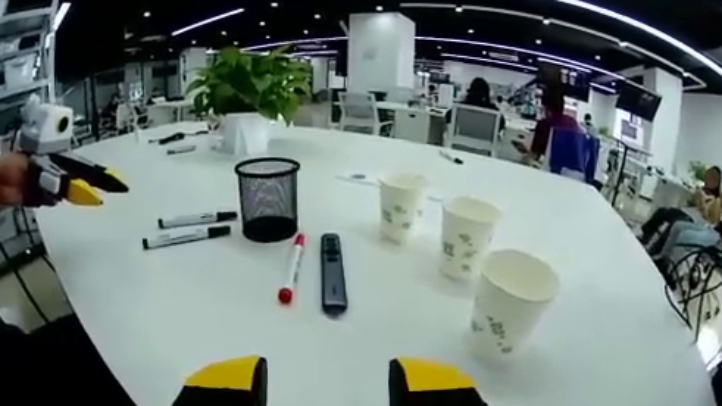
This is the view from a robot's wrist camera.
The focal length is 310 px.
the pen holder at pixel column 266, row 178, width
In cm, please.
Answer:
8
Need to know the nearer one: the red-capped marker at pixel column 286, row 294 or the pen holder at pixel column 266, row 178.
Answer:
red-capped marker
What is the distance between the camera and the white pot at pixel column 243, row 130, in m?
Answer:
0.87
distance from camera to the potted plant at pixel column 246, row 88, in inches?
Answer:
31
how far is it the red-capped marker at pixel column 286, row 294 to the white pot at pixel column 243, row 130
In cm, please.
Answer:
69
